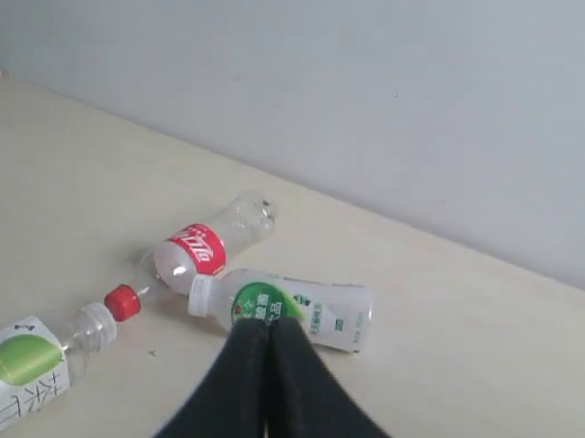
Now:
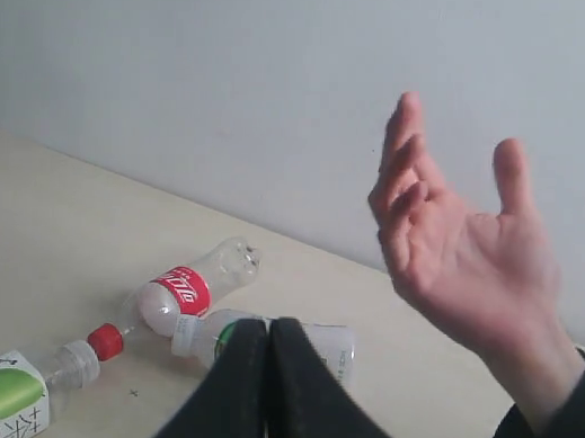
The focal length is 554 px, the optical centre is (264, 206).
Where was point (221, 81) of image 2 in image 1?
[234, 24]
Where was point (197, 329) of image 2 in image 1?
[214, 289]
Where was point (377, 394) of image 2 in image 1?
[395, 352]
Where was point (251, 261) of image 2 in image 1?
[268, 216]
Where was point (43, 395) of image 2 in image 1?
[61, 360]
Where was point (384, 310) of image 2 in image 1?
[404, 263]
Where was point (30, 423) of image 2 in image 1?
[50, 388]
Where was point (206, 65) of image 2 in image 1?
[218, 7]
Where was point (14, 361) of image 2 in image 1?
[31, 327]
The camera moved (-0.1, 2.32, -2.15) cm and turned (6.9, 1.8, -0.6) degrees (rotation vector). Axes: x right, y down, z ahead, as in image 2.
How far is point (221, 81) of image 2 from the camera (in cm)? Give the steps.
Same point in image 1: (234, 24)
Lens distortion: small
Corrected for the turn = (234, 24) rotated by (-6.9, -1.8, 0.6) degrees = (219, 95)
Disparity in y = 95 - 81 = 14 px
Pixels from centre = 95 - 206 = -111 px
Depth = (focal length × move down - pixels from centre × move ahead) / disparity = (554 × 2.32 - (-111) × (-2.15)) / 14 = (1285.28 - 238.65) / 14 = 1046.63 / 14 = 74.8 cm
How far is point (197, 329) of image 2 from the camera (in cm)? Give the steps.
Same point in image 1: (214, 289)
Lens distortion: small
Corrected for the turn = (214, 289) rotated by (-6.9, -1.8, 0.6) degrees = (194, 359)
Disparity in y = 359 - 329 = 30 px
Pixels from centre = 359 - 206 = 153 px
Depth = (focal length × move down - pixels from centre × move ahead) / disparity = (554 × 2.32 - 153 × (-2.15)) / 30 = (1285.28 - (-328.95)) / 30 = 1614.23 / 30 = 53.8 cm
